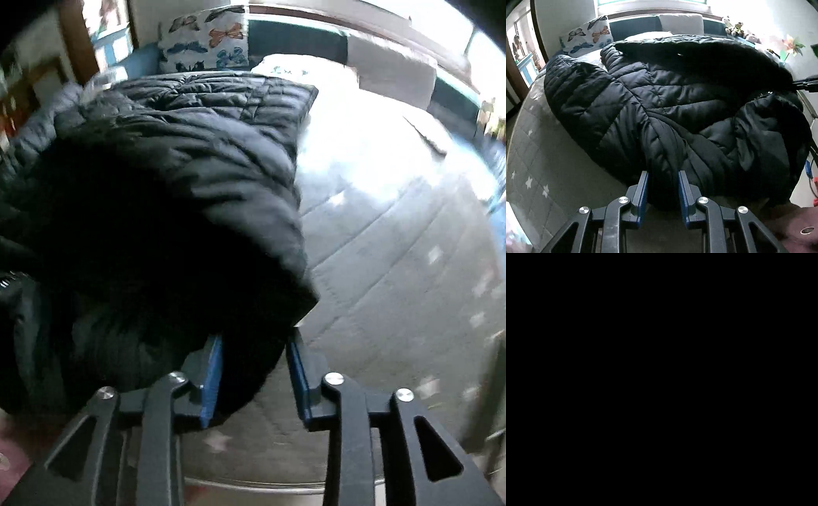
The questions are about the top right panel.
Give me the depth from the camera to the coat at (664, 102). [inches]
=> 7.0in
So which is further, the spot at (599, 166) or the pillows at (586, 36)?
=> the pillows at (586, 36)
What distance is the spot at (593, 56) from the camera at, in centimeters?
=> 39.5cm
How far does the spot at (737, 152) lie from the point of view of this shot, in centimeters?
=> 13.3cm
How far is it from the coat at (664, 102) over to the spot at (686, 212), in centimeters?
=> 14.0cm
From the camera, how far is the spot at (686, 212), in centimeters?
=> 6.2cm
